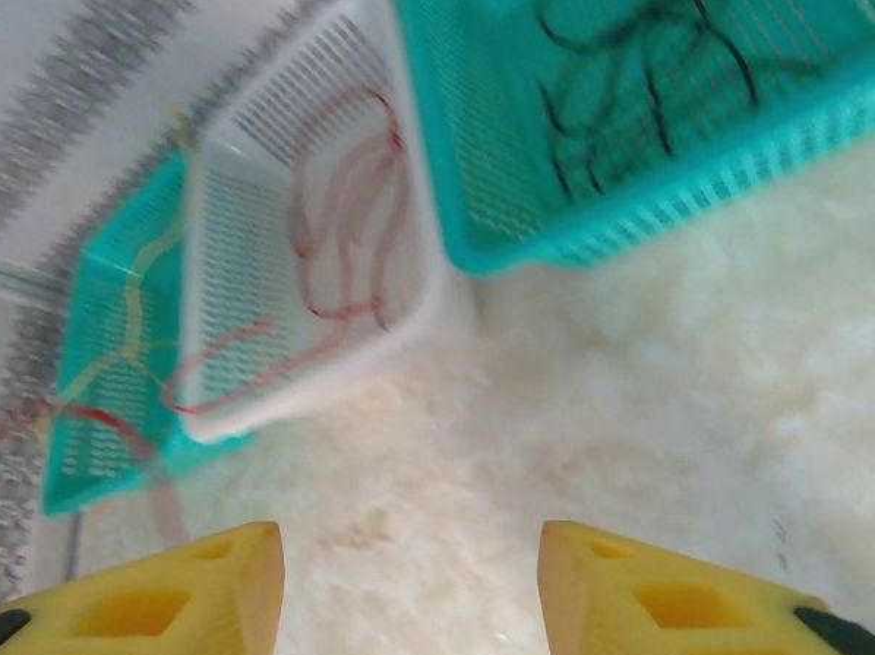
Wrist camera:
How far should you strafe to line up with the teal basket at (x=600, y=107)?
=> 5.5 in to the right
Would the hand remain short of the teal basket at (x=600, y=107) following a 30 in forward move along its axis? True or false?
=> false
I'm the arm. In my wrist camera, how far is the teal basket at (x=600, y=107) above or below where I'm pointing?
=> 1.5 in up
